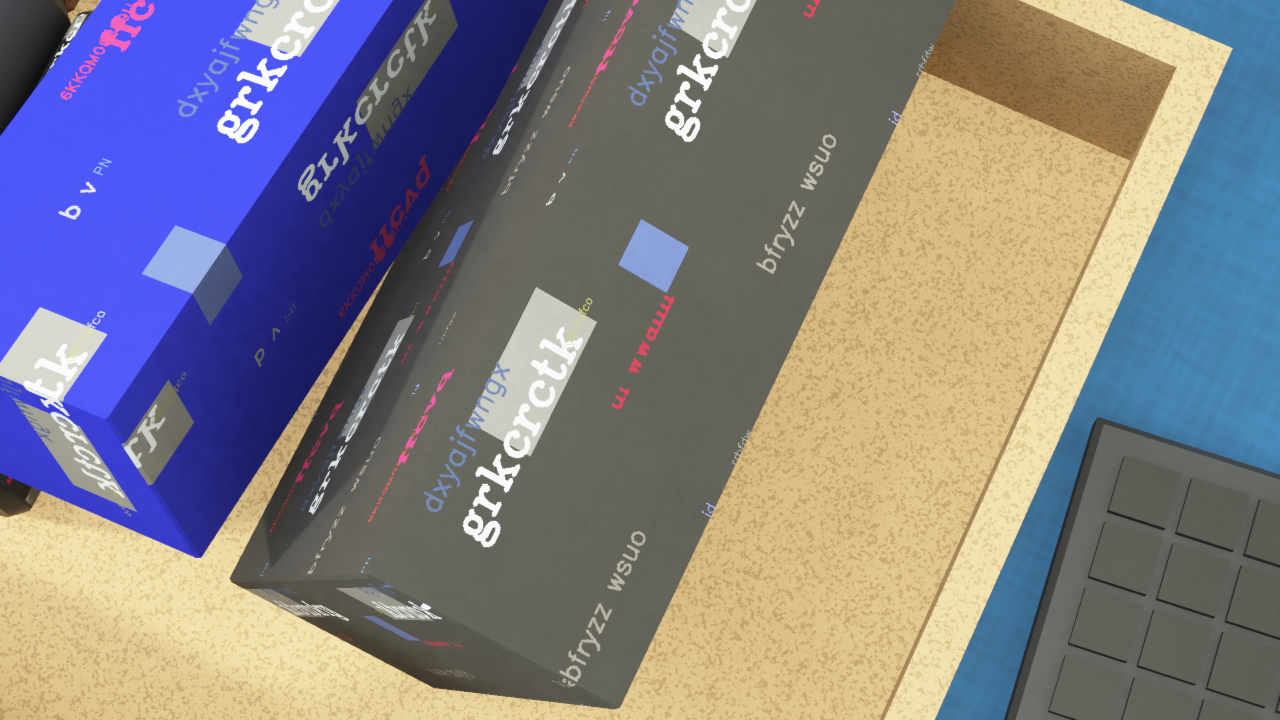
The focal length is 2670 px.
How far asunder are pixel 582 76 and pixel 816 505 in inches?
6.33

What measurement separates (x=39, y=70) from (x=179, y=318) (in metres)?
0.155

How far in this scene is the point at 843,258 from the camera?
75.3cm

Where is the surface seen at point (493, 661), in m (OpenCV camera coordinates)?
(-0.033, 0.068, 0.604)

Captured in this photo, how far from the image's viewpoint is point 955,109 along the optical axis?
0.764 metres

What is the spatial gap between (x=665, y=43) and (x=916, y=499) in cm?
18.6

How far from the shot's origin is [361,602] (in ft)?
2.014

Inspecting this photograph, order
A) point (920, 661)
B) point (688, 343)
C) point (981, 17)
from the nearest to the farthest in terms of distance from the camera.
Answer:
point (688, 343)
point (920, 661)
point (981, 17)

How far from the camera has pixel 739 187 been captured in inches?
23.80

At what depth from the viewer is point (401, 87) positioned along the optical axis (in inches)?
26.18

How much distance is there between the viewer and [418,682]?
723 mm

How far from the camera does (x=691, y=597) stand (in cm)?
72.8

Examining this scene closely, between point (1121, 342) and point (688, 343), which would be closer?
point (688, 343)

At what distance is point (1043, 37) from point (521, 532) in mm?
223

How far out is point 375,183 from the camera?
0.670 meters

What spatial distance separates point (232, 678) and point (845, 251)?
20.7cm

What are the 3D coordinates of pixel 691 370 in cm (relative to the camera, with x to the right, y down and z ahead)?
(1.2, 0.2, 59.7)

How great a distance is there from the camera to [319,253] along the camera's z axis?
2.153 feet

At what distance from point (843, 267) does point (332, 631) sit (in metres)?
0.176

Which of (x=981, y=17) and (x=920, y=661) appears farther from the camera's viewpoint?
(x=981, y=17)

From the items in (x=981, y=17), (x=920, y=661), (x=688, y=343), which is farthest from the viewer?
(x=981, y=17)

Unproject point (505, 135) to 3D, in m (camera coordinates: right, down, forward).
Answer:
(-0.034, -0.057, 0.679)

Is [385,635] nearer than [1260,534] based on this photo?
Yes
